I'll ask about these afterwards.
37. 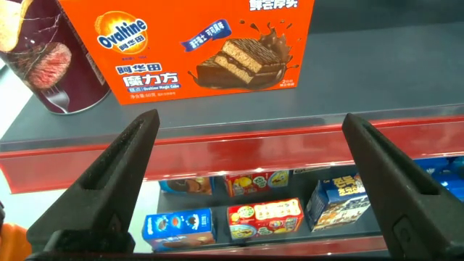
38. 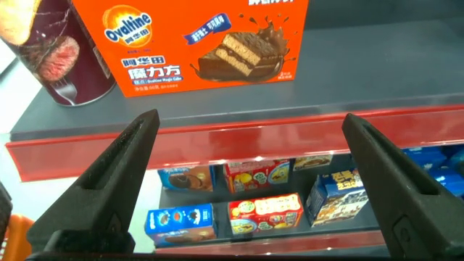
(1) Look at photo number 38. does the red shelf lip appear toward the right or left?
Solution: Left
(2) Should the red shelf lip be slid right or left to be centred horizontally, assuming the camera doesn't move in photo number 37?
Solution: Left
